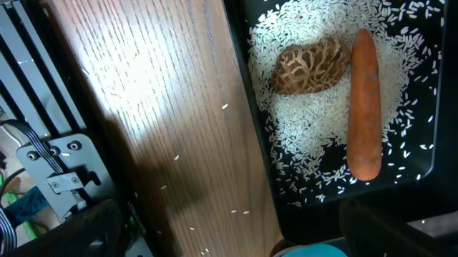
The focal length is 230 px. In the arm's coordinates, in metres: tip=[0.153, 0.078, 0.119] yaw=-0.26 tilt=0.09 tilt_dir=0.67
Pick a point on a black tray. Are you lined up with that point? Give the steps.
Black tray: at (413, 200)
Where the gripper would land: (222, 111)
Offset right in the image ≈ 0.199 m
Offset up in the image ≈ -0.089 m
Image right, in the arm's axes = (cos(yaw), sin(yaw)) = (cos(-0.26), sin(-0.26)) = (0.966, -0.257)
Image up, in the arm's axes = (-sin(yaw), cos(yaw)) = (0.257, 0.966)
Move = offset right * image right + offset up * image up = 0.199 * (0.966, -0.257) + (-0.089) * (0.257, 0.966) = (0.169, -0.137) m
New position = tip + move = (0.153, 0.078) + (0.169, -0.137) = (0.322, -0.059) m
Distance to move = sqrt(0.169^2 + (-0.137)^2) = 0.218 m
Lined up (within 0.02 m)? 0.218 >= 0.02, so no
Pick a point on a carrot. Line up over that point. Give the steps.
Carrot: at (365, 123)
Where the gripper would land: (222, 111)
Offset right in the image ≈ 0.119 m
Offset up in the image ≈ 0.000 m
Image right, in the arm's axes = (cos(yaw), sin(yaw)) = (cos(-0.26), sin(-0.26)) = (0.966, -0.257)
Image up, in the arm's axes = (-sin(yaw), cos(yaw)) = (0.257, 0.966)
Move = offset right * image right + offset up * image up = 0.119 * (0.966, -0.257) + 0.000 * (0.257, 0.966) = (0.115, -0.031) m
New position = tip + move = (0.153, 0.078) + (0.115, -0.031) = (0.268, 0.047) m
Distance to move = sqrt(0.115^2 + (-0.031)^2) = 0.119 m
Lined up before moving (within 0.02 m)? 0.119 >= 0.02, so no
